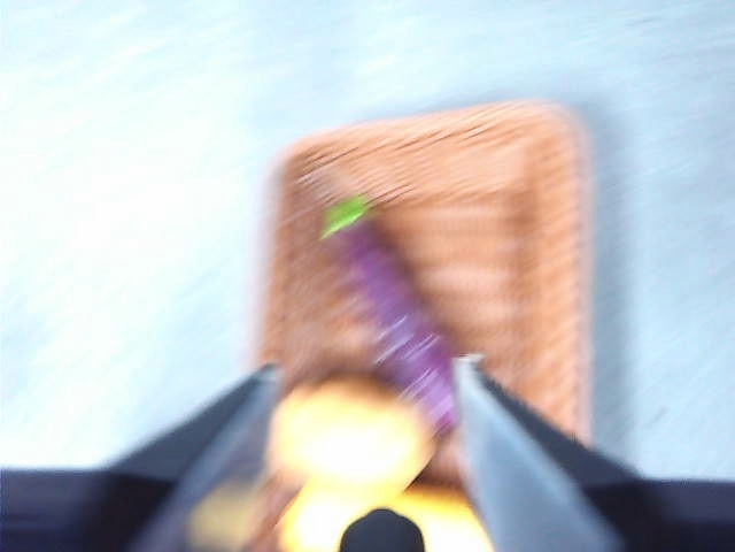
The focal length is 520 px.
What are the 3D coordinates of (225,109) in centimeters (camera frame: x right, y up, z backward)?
(-13.2, 14.4, -45.6)

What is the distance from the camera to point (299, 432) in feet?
0.976

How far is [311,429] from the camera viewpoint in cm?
29.5

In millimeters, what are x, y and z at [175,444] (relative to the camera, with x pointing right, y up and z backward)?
(-34, -29, -87)

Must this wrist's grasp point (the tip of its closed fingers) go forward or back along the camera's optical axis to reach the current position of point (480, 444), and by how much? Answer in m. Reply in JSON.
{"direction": "back", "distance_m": 0.023}

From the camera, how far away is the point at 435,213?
0.350 m

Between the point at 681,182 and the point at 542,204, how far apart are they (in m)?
0.082

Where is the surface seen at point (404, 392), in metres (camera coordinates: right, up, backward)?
(0.016, -0.069, -0.300)

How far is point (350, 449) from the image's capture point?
11.21 inches

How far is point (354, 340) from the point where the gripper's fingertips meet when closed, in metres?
0.222

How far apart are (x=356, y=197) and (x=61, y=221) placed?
13.64 inches

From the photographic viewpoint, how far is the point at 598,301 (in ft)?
0.995

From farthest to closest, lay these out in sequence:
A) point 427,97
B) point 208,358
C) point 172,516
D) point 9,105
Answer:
point 9,105 → point 208,358 → point 427,97 → point 172,516

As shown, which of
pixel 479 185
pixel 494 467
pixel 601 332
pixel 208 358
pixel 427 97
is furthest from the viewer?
pixel 208 358

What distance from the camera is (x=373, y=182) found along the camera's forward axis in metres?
0.347

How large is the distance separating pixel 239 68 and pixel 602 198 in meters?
0.323

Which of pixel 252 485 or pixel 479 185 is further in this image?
pixel 479 185

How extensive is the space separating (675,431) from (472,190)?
178 millimetres

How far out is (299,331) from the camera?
0.332 m

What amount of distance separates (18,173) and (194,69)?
251 millimetres

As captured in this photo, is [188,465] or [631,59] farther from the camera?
[631,59]

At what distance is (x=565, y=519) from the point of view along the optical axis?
0.077 meters

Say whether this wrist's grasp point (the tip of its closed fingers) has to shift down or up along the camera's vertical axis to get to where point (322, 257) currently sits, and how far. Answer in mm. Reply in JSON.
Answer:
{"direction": "up", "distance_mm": 38}

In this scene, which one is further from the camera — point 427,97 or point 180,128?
point 180,128

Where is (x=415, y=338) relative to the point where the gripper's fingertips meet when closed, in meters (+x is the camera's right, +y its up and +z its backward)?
(0.022, -0.010, -0.157)

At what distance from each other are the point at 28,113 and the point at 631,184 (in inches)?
24.42

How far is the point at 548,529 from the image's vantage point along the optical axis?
0.082 m
